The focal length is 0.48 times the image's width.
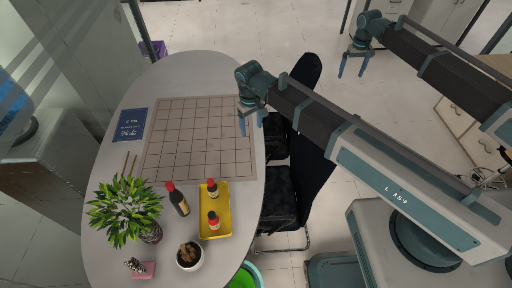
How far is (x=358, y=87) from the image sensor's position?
2730mm

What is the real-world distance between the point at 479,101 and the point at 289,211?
3.152ft

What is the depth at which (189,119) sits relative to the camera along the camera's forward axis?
137.8 centimetres

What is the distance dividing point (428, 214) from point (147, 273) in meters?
0.89

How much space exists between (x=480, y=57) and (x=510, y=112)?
202.3 cm

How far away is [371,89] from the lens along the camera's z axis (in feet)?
8.88

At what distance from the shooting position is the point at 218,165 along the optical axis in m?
1.19

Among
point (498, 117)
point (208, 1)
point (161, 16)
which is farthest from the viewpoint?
point (208, 1)

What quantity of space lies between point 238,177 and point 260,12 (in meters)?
3.47

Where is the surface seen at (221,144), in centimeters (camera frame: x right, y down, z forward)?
(-17.5, 0.3, 126.8)

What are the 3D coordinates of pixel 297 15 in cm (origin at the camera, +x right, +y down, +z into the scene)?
(62.7, -194.0, 377.0)

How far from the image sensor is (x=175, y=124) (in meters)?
1.36

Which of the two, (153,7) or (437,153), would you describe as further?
(153,7)

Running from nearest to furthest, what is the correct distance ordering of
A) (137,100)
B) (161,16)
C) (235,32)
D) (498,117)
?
(498,117) < (137,100) < (235,32) < (161,16)

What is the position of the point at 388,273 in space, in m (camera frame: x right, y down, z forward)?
(0.263, 0.257, 0.496)

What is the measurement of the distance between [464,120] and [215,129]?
7.192 feet

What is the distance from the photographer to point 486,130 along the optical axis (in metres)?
0.62

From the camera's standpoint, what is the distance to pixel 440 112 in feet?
7.96

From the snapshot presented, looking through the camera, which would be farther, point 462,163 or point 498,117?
point 462,163

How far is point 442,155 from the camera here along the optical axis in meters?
2.16

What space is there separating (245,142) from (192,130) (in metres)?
0.30

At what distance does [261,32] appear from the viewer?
3473 mm

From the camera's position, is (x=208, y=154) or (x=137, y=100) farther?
(x=137, y=100)
